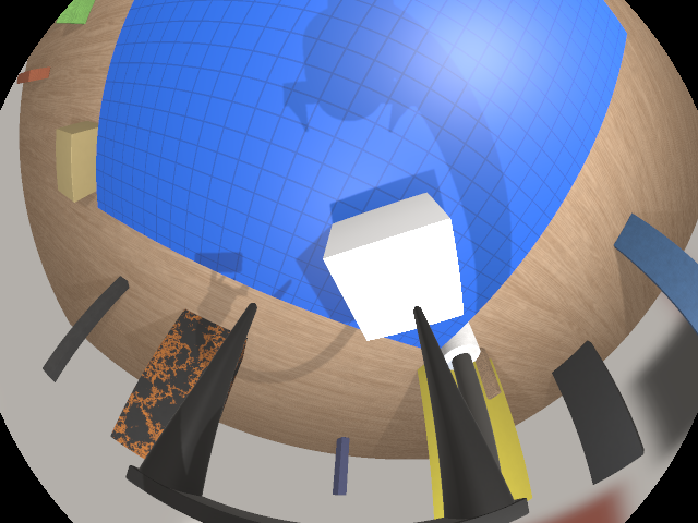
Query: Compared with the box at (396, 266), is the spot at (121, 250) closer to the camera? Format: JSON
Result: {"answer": false}
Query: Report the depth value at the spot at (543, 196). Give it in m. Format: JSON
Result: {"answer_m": 0.262}
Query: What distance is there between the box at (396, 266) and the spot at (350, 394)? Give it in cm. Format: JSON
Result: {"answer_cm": 204.2}
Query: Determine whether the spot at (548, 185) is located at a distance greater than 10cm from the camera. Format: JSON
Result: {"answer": true}
